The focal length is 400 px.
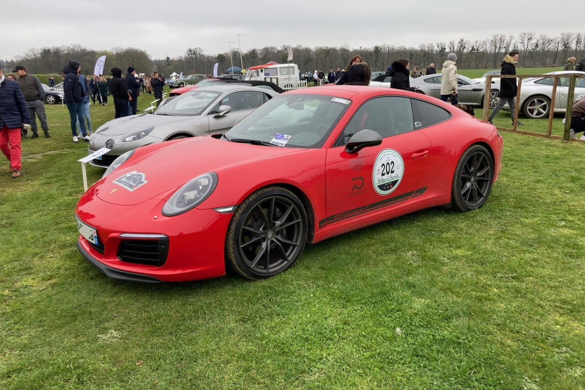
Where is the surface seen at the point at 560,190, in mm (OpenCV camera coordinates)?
(3446, -59, 5133)

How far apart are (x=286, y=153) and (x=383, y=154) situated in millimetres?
937

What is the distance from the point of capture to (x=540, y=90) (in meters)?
11.2

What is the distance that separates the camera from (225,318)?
8.53 feet

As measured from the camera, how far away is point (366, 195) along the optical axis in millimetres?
3547

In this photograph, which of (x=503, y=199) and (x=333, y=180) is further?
(x=503, y=199)

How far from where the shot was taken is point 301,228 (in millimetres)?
3232

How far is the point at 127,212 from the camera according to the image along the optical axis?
2814 millimetres

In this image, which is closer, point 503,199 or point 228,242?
point 228,242

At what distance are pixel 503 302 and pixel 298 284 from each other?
142 cm

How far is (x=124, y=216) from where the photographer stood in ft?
9.17

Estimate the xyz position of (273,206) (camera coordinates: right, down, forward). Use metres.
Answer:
(-0.14, 0.09, 3.06)

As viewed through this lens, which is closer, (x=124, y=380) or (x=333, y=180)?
(x=124, y=380)

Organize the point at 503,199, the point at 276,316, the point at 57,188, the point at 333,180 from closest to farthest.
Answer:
the point at 276,316 < the point at 333,180 < the point at 503,199 < the point at 57,188

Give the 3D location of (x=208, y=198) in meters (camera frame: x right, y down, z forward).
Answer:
(-0.58, 0.03, 2.78)

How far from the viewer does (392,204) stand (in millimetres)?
3816

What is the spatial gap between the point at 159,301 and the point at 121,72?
9.55 m

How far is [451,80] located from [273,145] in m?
7.86

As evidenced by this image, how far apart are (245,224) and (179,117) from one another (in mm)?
4515

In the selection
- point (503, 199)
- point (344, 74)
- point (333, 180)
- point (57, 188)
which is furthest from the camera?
point (344, 74)

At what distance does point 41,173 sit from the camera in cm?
701

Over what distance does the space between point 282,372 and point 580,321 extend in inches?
75.2

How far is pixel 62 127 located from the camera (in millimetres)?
13617
